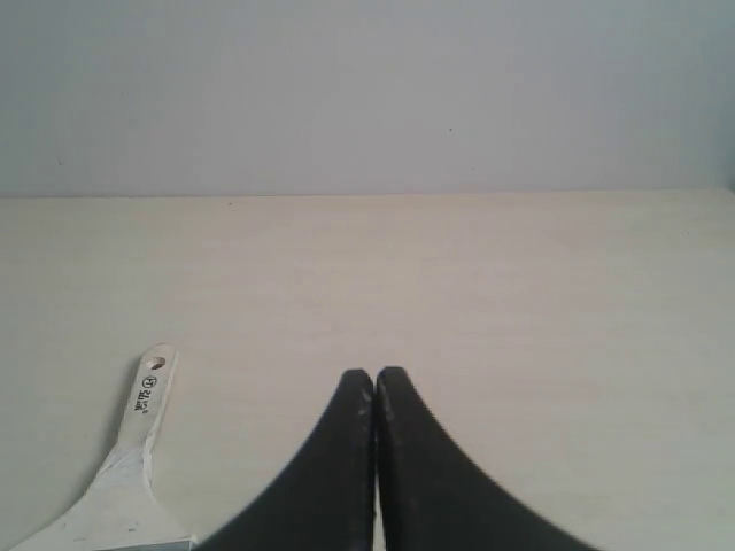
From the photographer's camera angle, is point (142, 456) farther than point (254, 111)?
No

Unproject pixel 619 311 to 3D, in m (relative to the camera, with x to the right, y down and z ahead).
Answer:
(0.214, 0.049, 0.481)

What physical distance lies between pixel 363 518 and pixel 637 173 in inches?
27.90

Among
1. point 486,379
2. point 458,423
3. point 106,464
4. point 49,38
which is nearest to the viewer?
point 106,464

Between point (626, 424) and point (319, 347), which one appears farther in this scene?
point (319, 347)

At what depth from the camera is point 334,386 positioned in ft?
1.311

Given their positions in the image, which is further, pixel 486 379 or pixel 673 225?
pixel 673 225

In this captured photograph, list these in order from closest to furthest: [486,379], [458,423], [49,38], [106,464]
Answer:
1. [106,464]
2. [458,423]
3. [486,379]
4. [49,38]

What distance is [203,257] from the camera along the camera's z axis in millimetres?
553

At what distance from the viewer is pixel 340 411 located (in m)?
0.097

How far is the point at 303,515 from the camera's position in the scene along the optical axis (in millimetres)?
68

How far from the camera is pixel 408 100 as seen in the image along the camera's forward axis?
631mm

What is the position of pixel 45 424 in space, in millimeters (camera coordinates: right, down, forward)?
(-206, 110, 368)

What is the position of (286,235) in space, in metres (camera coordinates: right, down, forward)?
(-0.083, -0.018, 0.595)

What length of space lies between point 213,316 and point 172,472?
155mm

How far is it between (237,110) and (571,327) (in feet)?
1.378

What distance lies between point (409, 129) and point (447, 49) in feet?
0.308

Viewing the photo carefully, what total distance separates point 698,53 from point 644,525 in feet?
1.670

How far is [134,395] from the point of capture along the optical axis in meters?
0.380

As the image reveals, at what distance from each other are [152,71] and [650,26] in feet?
1.729

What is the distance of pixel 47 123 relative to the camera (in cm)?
64.4

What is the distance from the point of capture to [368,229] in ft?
1.998

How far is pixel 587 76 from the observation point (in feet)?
2.031
